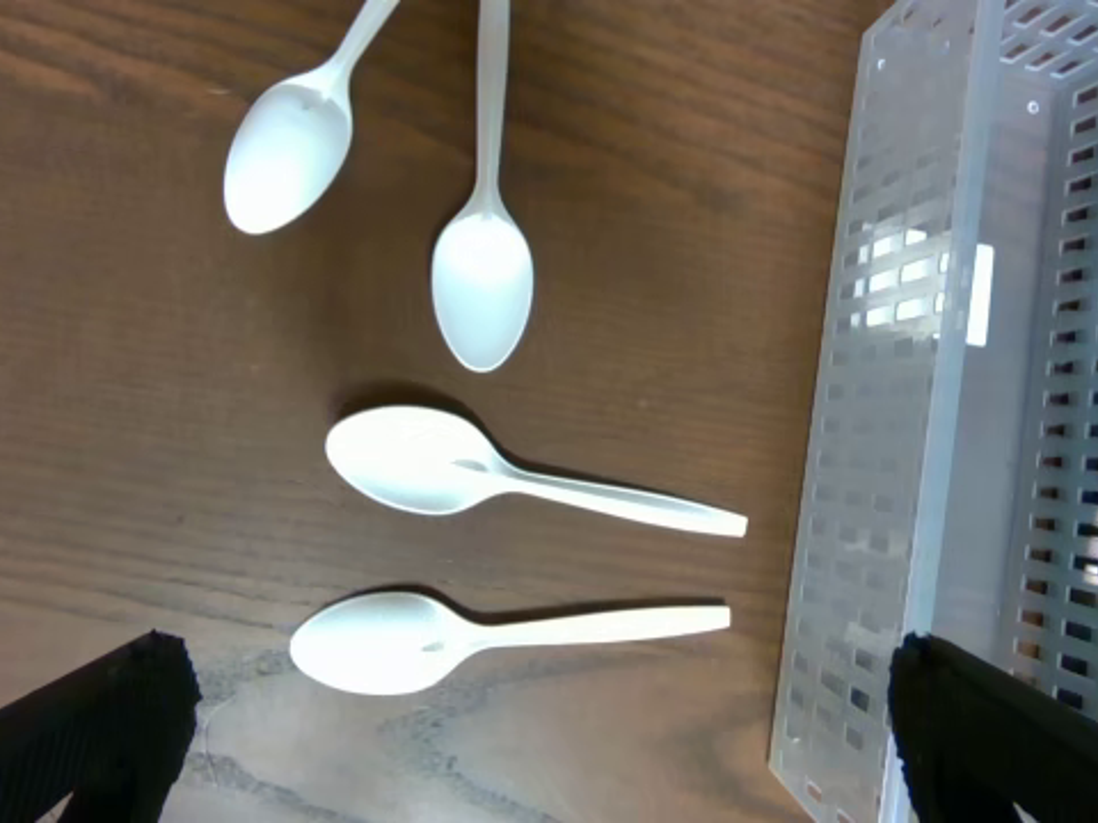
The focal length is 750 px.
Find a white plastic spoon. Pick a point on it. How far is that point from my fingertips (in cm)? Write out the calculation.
Where the fingertips would meet: at (526, 675), depth: about 9.5 cm
White plastic spoon: at (291, 140), depth: about 26.2 cm
Forward = object depth - fingertip depth = 26.2 - 9.5 = 16.7 cm
Right of the fingertips: about -8.5 cm
Down from the fingertips: about -13.0 cm
Straight-line distance = sqrt(forward^2 + right^2 + down^2) = sqrt(16.7^2 + (-8.5)^2 + (-13.0)^2) = 22.8 cm
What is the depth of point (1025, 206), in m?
0.33
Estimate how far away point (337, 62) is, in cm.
26.8
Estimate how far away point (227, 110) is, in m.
0.26
